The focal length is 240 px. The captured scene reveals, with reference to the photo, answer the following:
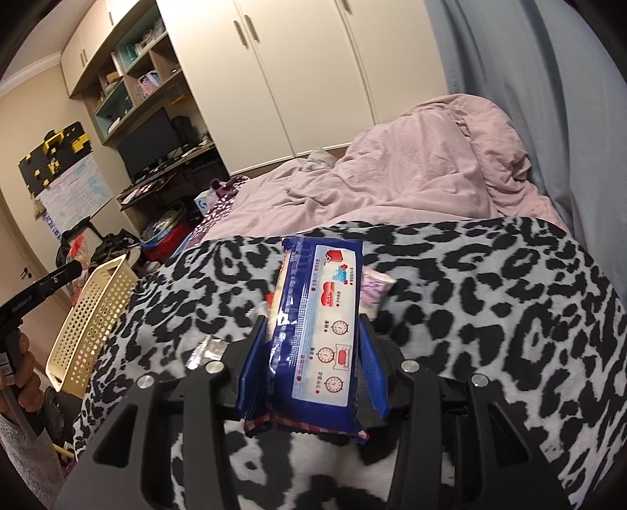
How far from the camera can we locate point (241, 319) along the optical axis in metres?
0.234

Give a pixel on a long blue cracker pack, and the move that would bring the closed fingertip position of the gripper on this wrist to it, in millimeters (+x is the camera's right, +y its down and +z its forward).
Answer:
(318, 334), offset (1, -2, -22)

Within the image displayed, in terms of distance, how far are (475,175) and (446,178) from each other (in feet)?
0.312

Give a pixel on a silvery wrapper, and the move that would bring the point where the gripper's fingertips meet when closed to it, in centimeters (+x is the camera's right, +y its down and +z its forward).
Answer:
(208,349), offset (-10.0, 4.9, 7.2)

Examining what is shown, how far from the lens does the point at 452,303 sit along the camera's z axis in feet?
0.577

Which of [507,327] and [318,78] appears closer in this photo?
[507,327]

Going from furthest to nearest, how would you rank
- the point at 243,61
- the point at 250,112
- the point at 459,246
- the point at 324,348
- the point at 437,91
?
1. the point at 250,112
2. the point at 243,61
3. the point at 437,91
4. the point at 459,246
5. the point at 324,348

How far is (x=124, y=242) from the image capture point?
1369mm

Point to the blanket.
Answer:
(490, 314)

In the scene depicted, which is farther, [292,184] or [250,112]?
[250,112]

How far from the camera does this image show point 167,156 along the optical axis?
1.695 meters

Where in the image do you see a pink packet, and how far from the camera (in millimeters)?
(376, 292), 192 millimeters

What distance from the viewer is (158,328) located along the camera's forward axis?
257 millimetres

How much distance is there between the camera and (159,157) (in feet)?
5.205

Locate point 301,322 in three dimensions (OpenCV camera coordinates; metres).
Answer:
(-0.005, 0.030, 0.111)

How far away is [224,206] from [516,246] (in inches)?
50.45

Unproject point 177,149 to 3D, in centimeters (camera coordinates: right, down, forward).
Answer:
(-110.9, -89.9, 160.6)

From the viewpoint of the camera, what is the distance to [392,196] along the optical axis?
615 mm

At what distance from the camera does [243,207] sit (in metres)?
0.799

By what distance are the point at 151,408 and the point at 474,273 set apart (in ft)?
0.799

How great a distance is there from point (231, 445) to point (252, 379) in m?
0.120
